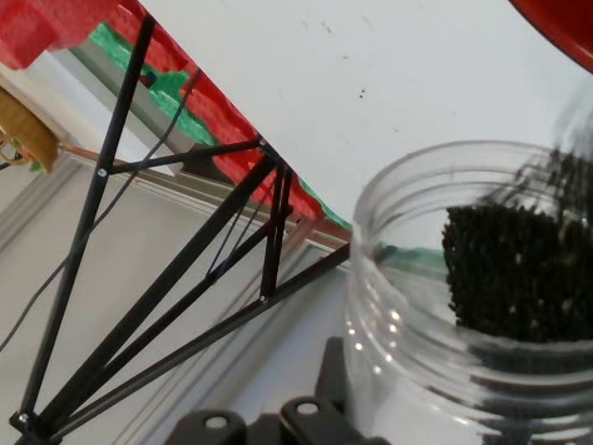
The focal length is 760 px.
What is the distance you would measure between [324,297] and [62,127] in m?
1.00

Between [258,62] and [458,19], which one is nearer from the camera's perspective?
[458,19]

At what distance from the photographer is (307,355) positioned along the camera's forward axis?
3.535 feet

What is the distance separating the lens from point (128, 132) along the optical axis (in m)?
1.29

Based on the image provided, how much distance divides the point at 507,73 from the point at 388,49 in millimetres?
89

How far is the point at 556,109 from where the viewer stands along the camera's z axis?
39.0cm

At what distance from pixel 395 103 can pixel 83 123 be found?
3.866 ft

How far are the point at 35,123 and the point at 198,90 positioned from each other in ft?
3.36

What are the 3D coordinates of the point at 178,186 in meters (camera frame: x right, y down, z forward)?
(-0.267, -0.082, 1.728)

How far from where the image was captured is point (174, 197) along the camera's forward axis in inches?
70.65

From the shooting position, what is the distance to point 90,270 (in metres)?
1.92

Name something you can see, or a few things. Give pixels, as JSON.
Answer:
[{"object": "clear plastic jar", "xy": [504, 371]}]

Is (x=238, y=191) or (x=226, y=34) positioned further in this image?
(x=238, y=191)

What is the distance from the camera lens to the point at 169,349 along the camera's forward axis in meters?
1.36

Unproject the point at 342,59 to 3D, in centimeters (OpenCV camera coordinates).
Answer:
(3.1, -11.0, 51.4)

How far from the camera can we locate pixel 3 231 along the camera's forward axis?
2697 millimetres

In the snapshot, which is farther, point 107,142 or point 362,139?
point 107,142

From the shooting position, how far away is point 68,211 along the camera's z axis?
2483mm
